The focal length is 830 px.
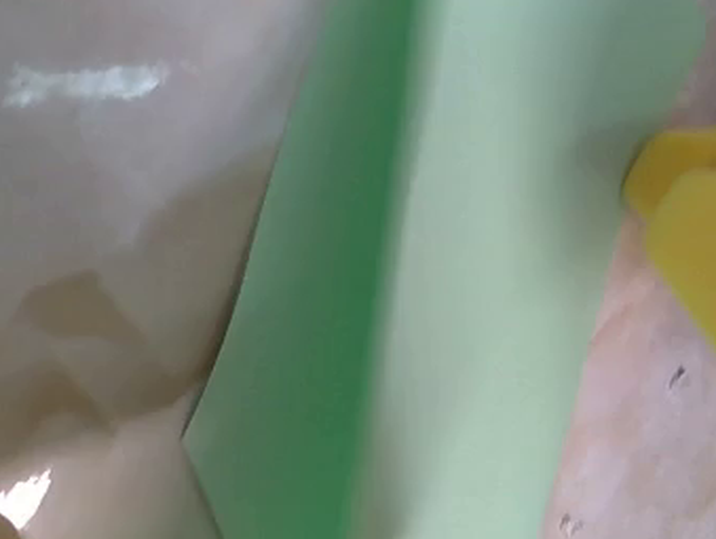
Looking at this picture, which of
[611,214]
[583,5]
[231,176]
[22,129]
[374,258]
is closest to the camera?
[22,129]

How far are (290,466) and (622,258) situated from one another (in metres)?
0.099

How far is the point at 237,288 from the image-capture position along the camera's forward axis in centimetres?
10.6

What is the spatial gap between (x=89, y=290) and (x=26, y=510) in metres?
0.026

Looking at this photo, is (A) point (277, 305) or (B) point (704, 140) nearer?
(A) point (277, 305)

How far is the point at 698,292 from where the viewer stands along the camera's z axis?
5.09 inches

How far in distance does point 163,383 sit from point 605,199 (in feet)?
0.349

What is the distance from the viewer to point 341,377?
4.73 inches

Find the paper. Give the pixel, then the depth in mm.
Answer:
(453, 299), 139 mm

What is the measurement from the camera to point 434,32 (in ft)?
0.401

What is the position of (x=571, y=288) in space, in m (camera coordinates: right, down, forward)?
(0.042, 0.004, 0.170)

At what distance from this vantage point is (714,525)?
276 millimetres

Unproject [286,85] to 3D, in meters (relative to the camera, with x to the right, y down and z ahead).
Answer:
(-0.009, -0.023, 0.104)

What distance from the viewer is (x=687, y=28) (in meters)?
0.182

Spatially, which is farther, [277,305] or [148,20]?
[277,305]

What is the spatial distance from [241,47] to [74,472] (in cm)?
5.4

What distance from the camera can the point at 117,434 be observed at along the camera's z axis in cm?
9.7

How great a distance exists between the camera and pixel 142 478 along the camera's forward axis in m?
0.101
